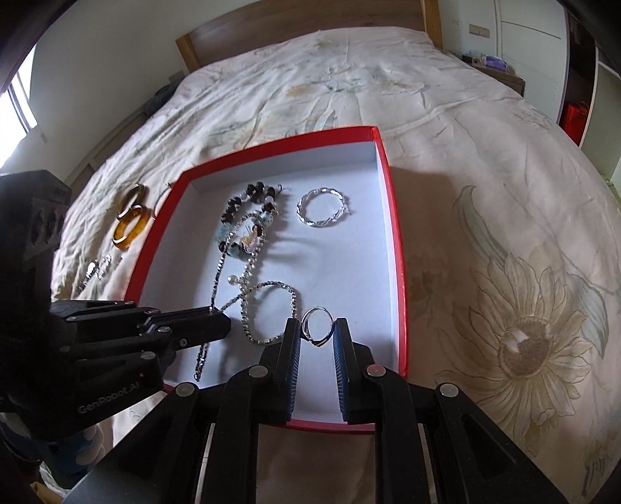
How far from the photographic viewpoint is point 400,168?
19.6 centimetres

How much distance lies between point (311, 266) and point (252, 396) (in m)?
0.106

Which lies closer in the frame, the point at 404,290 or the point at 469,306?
the point at 404,290

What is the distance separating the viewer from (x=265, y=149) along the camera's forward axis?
0.199 meters

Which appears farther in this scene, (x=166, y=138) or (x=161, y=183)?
(x=166, y=138)

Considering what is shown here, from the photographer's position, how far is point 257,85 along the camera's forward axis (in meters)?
0.516

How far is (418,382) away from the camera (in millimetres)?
114

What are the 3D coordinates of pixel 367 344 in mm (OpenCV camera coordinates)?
(30, 46, 131)

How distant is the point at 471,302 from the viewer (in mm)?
128

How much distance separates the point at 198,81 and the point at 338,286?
5.062 ft

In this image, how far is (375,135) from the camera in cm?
16.4

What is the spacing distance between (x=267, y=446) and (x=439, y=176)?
240mm

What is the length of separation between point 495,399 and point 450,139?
24.2 centimetres

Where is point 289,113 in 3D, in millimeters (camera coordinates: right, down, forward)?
(-42, -236, 320)

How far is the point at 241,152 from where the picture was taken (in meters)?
0.202

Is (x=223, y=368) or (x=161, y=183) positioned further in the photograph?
(x=161, y=183)

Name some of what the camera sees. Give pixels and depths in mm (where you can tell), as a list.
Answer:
- flowered bedspread (505, 202): 152 mm
- small silver ring (318, 326)

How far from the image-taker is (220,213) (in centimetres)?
21.9
